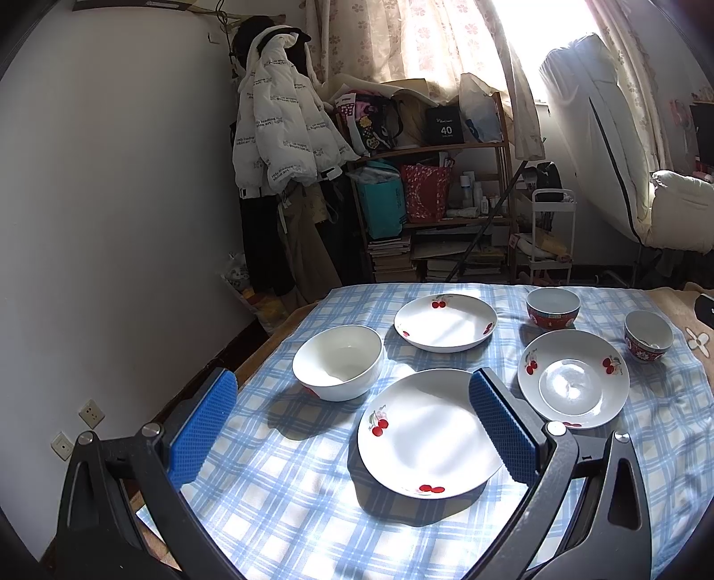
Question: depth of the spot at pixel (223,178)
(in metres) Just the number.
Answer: 1.168

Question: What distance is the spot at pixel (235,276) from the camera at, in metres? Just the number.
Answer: 1.136

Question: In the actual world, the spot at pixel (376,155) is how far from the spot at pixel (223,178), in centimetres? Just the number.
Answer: 74.4

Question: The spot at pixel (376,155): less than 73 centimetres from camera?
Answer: no

